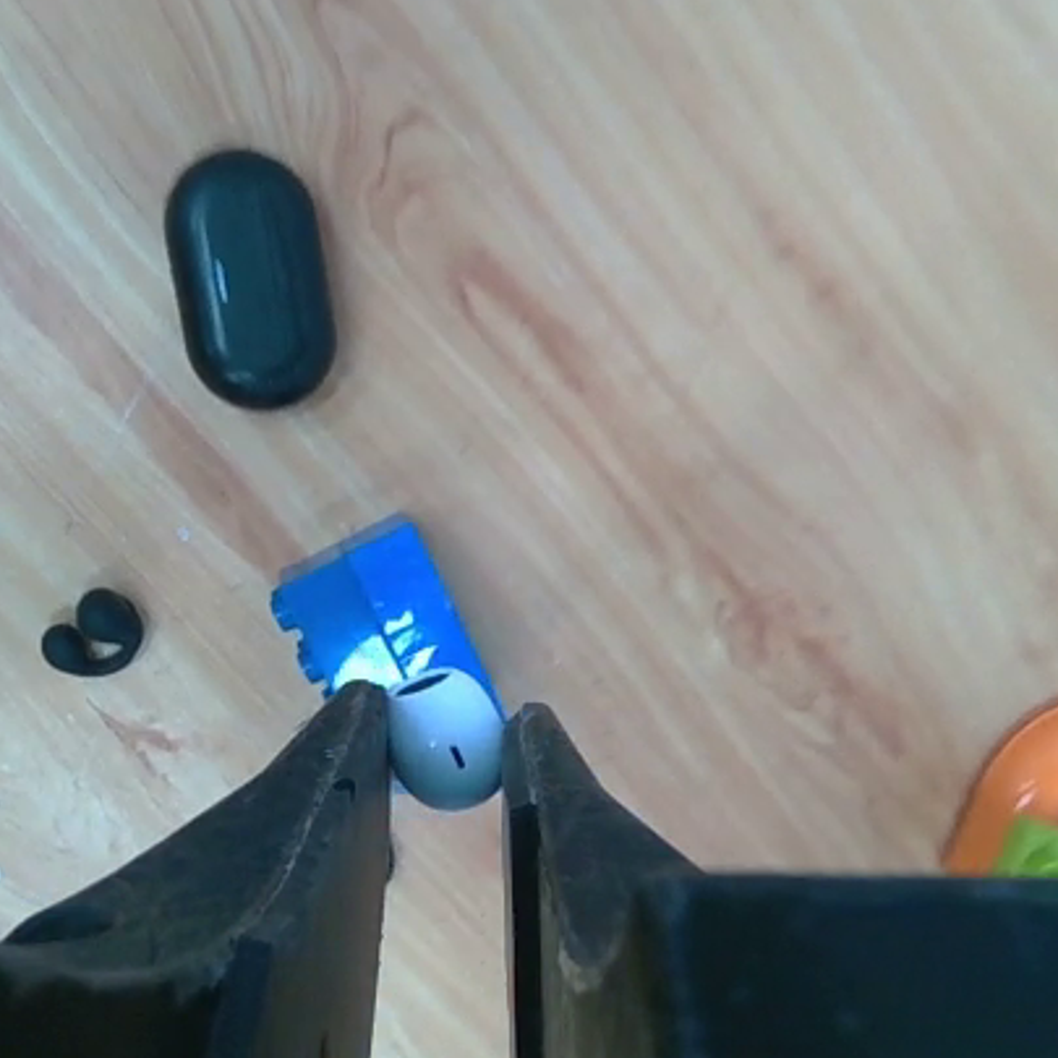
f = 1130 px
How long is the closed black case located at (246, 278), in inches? Probably 2.6 in.
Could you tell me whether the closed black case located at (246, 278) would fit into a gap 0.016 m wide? No.
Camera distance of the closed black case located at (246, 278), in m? I'd say 0.284 m.
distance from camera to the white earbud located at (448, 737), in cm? Close to 13.7 cm.
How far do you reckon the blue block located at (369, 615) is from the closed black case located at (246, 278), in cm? Looks like 9.1 cm.
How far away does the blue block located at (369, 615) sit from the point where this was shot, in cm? The camera is 29.4 cm from the blue block located at (369, 615).
